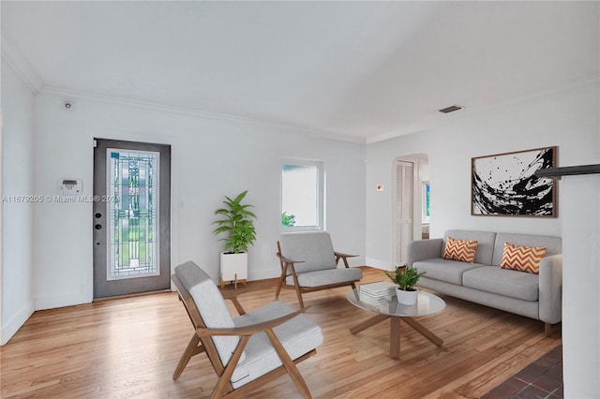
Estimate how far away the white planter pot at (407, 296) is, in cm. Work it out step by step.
Edges: (396, 296), (418, 296)
Actual size ≈ 20.1 cm
Apparent size = 418 - 396 = 22 px
Focal length ≈ 310 px
Depth = focal length × actual size / apparent size = 310 × 20.1 / 22 = 283.2 cm
